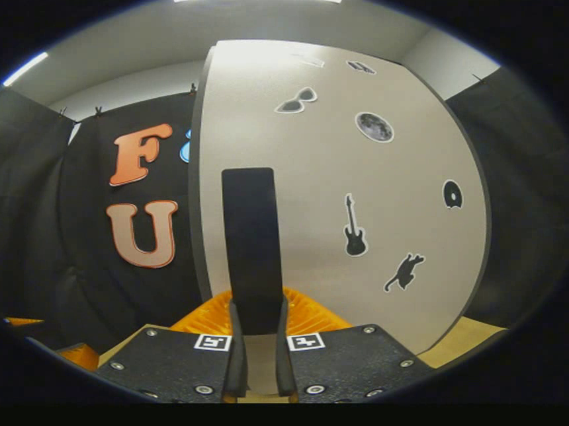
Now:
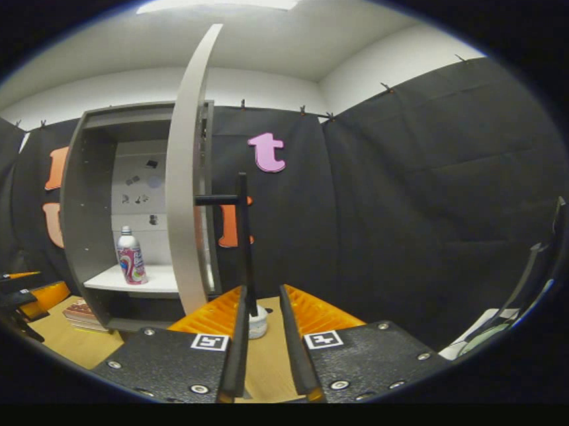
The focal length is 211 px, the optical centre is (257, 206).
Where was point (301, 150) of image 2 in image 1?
hidden
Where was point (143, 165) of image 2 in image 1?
hidden
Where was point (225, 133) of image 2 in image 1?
hidden
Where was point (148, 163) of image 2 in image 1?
hidden
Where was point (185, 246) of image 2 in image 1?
moved
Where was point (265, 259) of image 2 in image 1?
hidden
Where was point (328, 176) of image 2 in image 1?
hidden
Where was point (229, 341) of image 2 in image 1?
on the gripper
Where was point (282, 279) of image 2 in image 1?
hidden
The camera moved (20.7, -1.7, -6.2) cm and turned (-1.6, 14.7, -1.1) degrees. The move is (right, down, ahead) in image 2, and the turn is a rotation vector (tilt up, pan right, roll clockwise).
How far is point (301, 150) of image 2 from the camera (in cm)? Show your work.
Match in image 1: hidden, so can't triangulate
Depth by eye ≈ 119.3 cm
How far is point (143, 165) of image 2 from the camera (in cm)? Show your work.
Match in image 1: hidden, so can't triangulate
Depth by eye ≈ 76.3 cm
